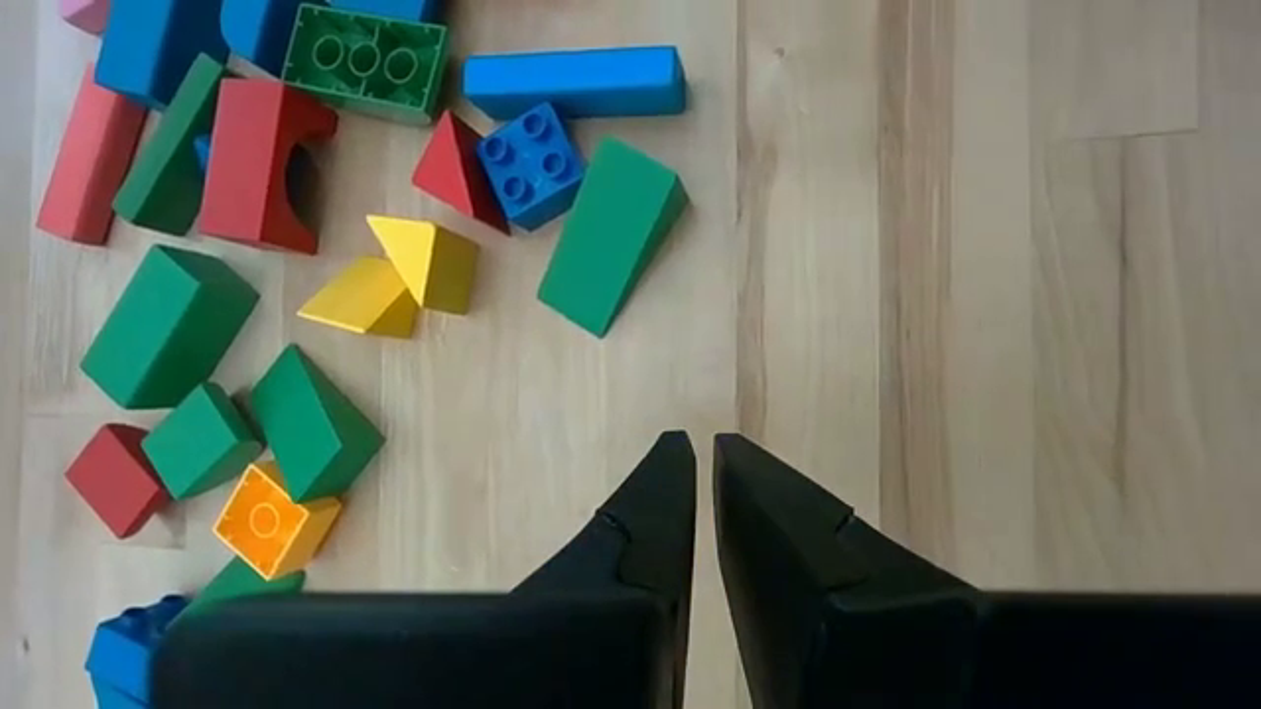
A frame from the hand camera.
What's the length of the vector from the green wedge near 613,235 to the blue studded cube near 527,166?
4.1 centimeters.
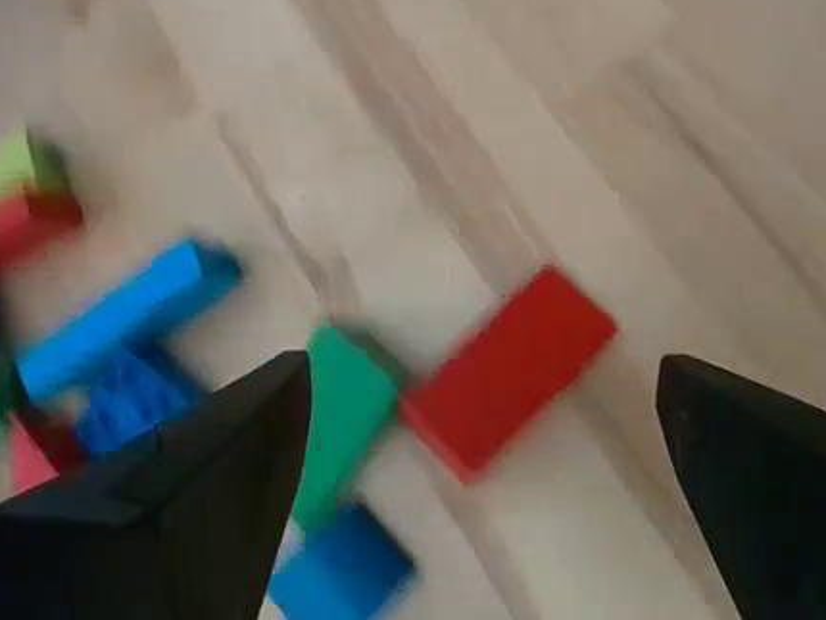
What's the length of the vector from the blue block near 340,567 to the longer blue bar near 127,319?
9.9 centimeters.
